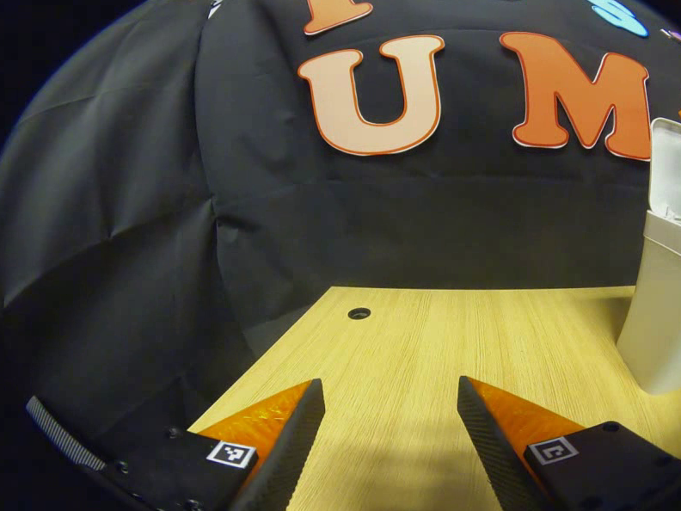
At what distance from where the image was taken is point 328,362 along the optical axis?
1.506 feet

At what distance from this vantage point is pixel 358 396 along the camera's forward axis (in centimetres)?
36.5

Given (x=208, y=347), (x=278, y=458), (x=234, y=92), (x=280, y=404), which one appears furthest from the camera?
(x=208, y=347)

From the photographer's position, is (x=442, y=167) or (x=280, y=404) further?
(x=442, y=167)

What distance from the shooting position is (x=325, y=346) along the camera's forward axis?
1.677 ft

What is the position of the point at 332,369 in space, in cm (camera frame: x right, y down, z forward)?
(-2.1, 22.1, 43.8)

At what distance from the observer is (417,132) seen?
46.2cm

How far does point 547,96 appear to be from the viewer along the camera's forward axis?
12.64 inches

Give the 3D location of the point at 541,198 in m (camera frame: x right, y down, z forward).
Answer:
(0.387, -0.135, 0.425)

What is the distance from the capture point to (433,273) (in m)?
0.600

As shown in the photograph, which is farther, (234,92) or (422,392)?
(234,92)

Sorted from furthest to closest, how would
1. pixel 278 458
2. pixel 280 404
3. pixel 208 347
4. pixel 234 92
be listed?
pixel 208 347 > pixel 234 92 > pixel 280 404 > pixel 278 458

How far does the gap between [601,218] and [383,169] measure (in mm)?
488

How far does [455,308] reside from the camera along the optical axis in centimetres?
54.8

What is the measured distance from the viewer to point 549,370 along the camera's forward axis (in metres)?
0.303

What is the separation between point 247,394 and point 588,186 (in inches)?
30.75

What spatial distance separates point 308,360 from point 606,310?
0.649 metres

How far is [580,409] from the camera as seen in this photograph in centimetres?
20.5

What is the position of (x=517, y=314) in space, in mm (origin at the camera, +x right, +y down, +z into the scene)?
(359, 139, 470)

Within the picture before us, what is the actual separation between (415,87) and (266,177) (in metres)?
0.378

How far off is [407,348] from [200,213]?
1.706 feet

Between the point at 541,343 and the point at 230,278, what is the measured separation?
683mm

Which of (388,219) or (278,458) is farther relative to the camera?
(388,219)
